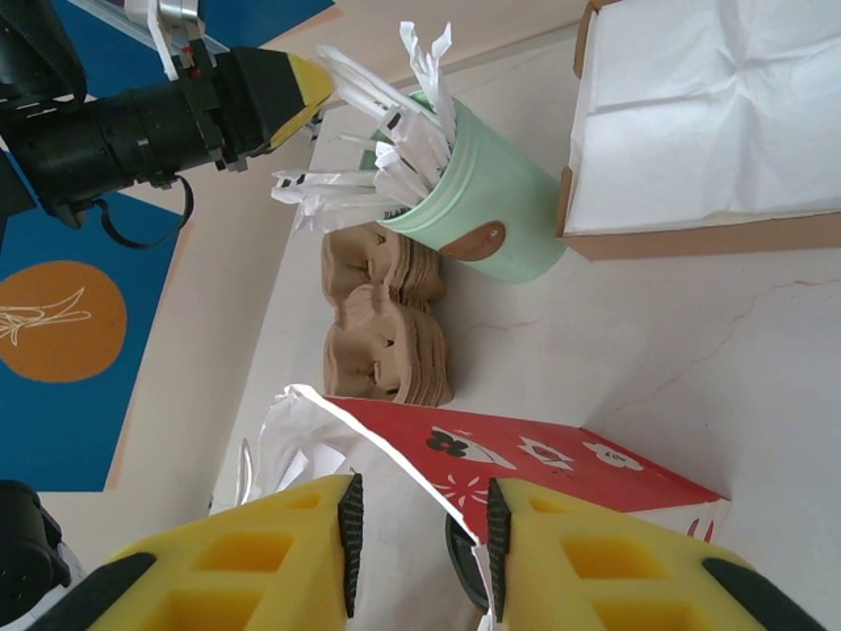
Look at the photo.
[INFO] gap fingertips the cardboard box near (x=812, y=230): 12.3 in
